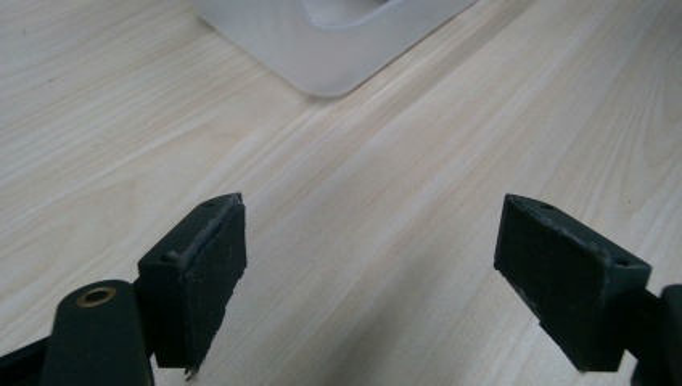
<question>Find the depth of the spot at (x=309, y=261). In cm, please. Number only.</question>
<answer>14.9</answer>
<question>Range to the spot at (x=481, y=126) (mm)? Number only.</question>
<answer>193</answer>
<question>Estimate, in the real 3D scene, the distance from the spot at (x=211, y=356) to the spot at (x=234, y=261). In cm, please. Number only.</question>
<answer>6.4</answer>
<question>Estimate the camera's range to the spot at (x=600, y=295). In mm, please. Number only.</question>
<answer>57</answer>
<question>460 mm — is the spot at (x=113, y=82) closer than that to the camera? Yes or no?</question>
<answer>Yes</answer>
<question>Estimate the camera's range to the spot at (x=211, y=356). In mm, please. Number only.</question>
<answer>129</answer>
